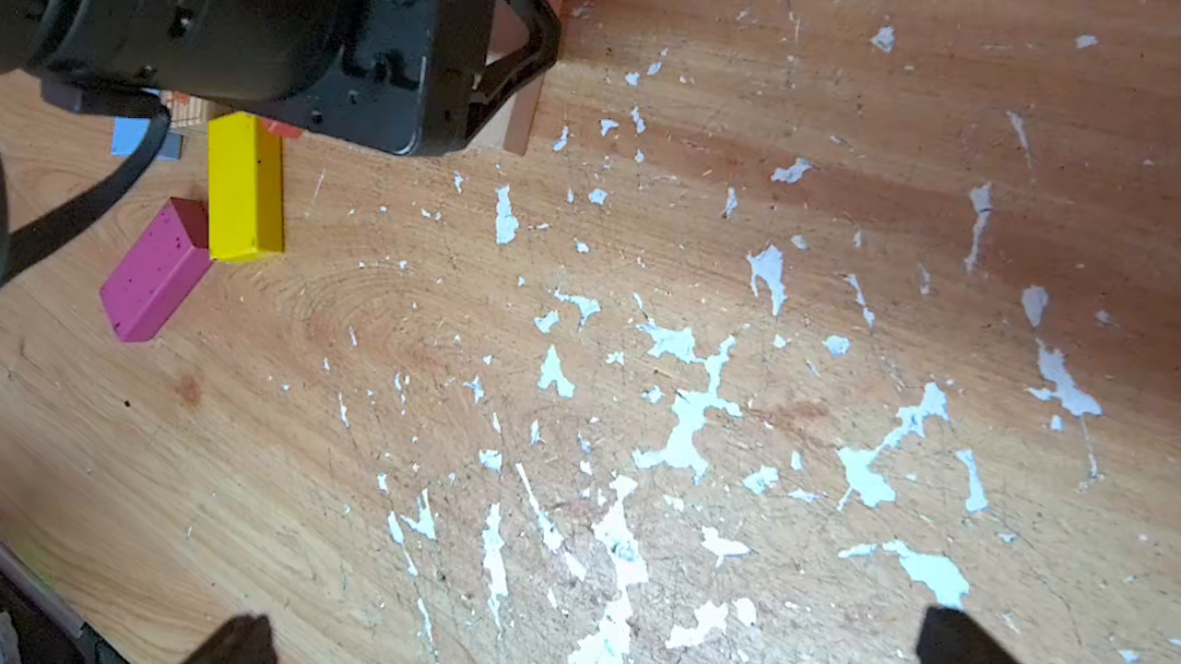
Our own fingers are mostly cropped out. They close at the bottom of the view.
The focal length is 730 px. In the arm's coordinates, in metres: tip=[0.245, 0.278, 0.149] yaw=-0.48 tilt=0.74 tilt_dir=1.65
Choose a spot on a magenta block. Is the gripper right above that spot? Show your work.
Magenta block: at (165, 262)
Where the gripper would land: (802, 485)
Gap right in the image ≈ -0.268 m
Gap up in the image ≈ 0.070 m
Image right, in the arm's axes = (cos(yaw), sin(yaw)) = (cos(-0.48), sin(-0.48)) = (0.887, -0.462)
Image up, in the arm's axes = (-sin(yaw), cos(yaw)) = (0.462, 0.887)
Move = gap right · image right + gap up · image up = -0.268 · (0.887, -0.462) + 0.070 · (0.462, 0.887) = (-0.205, 0.186) m
New position = tip + move = (0.245, 0.278) + (-0.205, 0.186) = (0.040, 0.464) m
Distance to move = √((-0.205)² + 0.186²) = 0.277 m
Lined up (within 0.02 m)? 0.277 ≥ 0.02, so no
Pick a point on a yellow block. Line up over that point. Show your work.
Yellow block: at (245, 153)
Where the gripper would land: (802, 485)
Gap right in the image ≈ -0.221 m
Gap up in the image ≈ 0.111 m
Image right, in the arm's axes = (cos(yaw), sin(yaw)) = (cos(-0.48), sin(-0.48)) = (0.887, -0.462)
Image up, in the arm's axes = (-sin(yaw), cos(yaw)) = (0.462, 0.887)
Move = gap right · image right + gap up · image up = -0.221 · (0.887, -0.462) + 0.111 · (0.462, 0.887) = (-0.145, 0.201) m
New position = tip + move = (0.245, 0.278) + (-0.145, 0.201) = (0.100, 0.479) m
Distance to move = √((-0.145)² + 0.201²) = 0.248 m
Lined up already (within 0.02 m)? 0.248 ≥ 0.02, so no
